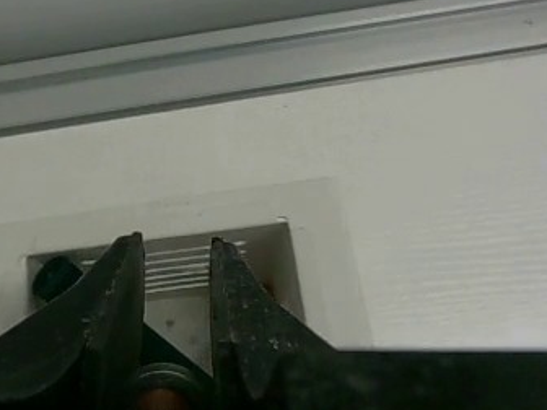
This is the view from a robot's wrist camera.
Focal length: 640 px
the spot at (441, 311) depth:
302 mm.
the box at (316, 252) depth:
176 mm.
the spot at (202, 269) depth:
207 mm.
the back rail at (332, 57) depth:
352 mm.
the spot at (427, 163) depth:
322 mm.
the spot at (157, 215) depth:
177 mm.
